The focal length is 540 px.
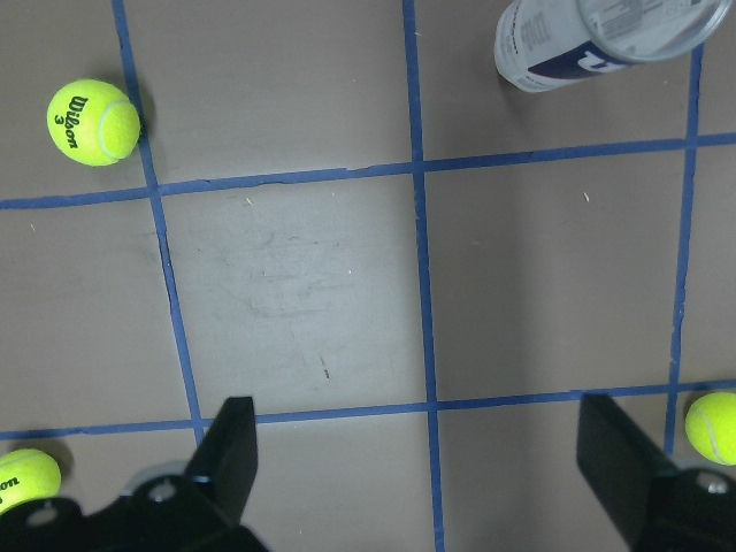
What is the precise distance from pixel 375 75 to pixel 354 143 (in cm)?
5.8

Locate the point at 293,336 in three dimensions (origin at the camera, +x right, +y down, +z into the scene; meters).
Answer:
(-0.080, 0.059, 0.513)

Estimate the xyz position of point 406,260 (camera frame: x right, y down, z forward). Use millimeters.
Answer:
(27, -12, 492)

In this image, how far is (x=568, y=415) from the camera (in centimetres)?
53.3

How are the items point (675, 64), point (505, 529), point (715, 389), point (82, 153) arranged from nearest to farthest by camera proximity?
point (82, 153)
point (675, 64)
point (715, 389)
point (505, 529)

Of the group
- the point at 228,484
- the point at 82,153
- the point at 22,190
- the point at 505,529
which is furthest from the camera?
the point at 505,529

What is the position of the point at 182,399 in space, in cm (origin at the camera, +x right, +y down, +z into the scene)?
(-19.2, 12.4, 53.1)

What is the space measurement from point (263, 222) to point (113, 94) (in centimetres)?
15.4

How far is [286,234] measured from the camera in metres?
0.49

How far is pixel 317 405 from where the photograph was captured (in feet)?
1.75

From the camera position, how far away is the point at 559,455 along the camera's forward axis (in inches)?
21.48

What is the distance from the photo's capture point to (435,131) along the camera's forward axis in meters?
0.46

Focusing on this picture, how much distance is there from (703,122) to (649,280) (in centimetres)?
14.3

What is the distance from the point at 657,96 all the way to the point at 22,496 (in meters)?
0.67

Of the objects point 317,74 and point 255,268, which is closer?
point 317,74

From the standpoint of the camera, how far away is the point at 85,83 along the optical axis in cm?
41.0

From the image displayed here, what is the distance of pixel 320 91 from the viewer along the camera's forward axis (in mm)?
453

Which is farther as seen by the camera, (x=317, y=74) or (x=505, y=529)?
(x=505, y=529)

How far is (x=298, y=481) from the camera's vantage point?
1.822 ft

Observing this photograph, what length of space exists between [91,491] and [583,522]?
51.8 cm

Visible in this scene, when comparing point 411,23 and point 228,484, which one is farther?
point 411,23

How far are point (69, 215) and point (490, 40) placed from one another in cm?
39.7

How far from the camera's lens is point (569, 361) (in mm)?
518
